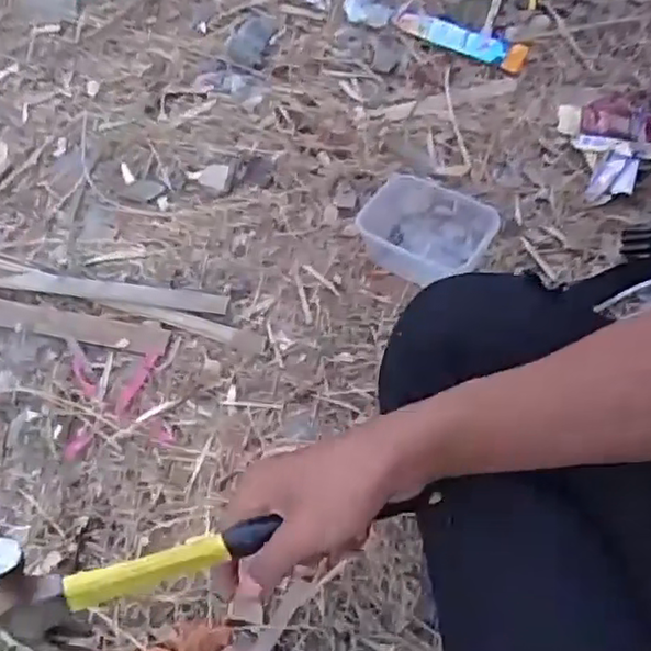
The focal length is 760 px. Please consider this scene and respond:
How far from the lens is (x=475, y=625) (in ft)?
1.707

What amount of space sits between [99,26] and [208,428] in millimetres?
512

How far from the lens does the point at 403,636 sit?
502 millimetres

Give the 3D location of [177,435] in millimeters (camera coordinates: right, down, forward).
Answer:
(-116, 86, 582)

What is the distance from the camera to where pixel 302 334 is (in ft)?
2.049

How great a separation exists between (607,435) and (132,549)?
0.332 metres

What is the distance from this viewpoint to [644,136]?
71.8cm

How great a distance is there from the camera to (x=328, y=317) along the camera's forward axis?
0.634 meters

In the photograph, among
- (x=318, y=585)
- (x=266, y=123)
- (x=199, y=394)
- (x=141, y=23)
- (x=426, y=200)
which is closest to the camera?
(x=318, y=585)

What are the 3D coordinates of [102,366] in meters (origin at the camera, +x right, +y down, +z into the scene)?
(-0.186, 0.034, 0.620)

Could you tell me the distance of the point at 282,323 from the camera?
0.634 m

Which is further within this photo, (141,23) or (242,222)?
(141,23)

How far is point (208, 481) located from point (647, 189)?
0.479 meters

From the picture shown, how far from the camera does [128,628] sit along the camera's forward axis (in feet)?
1.649

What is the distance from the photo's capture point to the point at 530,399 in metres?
0.408

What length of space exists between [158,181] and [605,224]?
16.39 inches

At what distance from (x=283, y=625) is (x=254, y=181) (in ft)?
1.326

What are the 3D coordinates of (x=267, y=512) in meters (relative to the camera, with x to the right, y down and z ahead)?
(-0.034, 0.109, 0.433)

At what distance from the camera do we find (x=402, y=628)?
1.654 ft

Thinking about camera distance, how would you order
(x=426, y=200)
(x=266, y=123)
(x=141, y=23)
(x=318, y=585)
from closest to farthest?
(x=318, y=585), (x=426, y=200), (x=266, y=123), (x=141, y=23)

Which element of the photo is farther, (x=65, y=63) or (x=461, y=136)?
(x=65, y=63)

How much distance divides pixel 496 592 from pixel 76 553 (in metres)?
0.302

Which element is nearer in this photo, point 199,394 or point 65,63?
point 199,394
